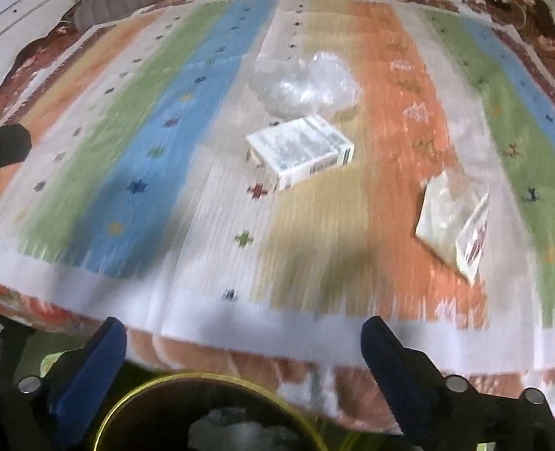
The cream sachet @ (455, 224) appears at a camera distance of 23.6 cm.
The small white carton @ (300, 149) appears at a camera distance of 31.8 cm.
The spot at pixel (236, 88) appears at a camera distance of 43.3 cm.
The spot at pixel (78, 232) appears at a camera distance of 30.8 cm.
